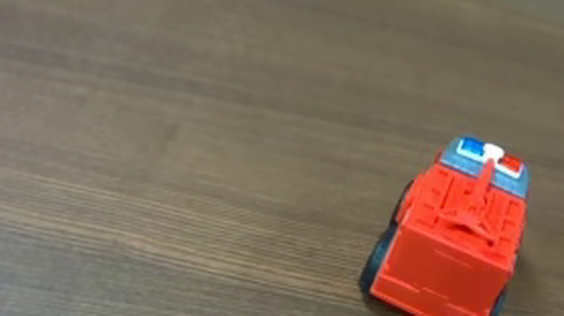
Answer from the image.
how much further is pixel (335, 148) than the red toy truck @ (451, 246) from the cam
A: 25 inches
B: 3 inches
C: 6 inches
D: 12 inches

C: 6 inches

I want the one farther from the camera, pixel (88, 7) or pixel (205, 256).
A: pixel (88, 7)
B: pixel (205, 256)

A: pixel (88, 7)

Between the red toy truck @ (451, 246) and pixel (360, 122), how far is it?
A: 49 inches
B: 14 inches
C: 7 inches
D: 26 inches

C: 7 inches

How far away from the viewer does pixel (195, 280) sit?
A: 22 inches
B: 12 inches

B: 12 inches

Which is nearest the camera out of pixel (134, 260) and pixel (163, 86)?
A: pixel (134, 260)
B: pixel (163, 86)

A: pixel (134, 260)

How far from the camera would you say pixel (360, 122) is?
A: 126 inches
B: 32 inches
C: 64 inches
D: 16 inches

D: 16 inches

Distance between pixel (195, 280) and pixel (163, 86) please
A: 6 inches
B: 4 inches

A: 6 inches

